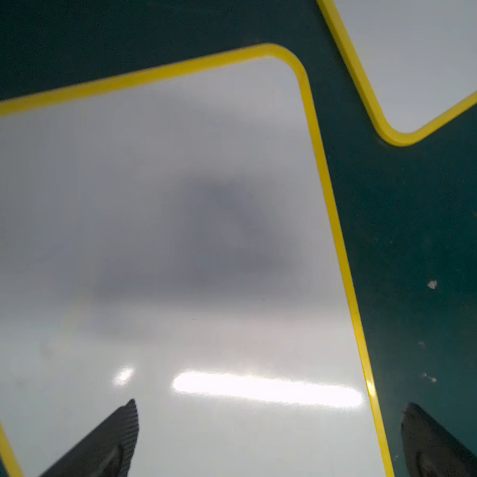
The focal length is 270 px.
Operator: Required end-effector translation to the whiteboard at 117,217 (cm)? Reply in plain English.
Robot: 8 centimetres left, 4 centimetres up and 8 centimetres forward in the gripper frame.
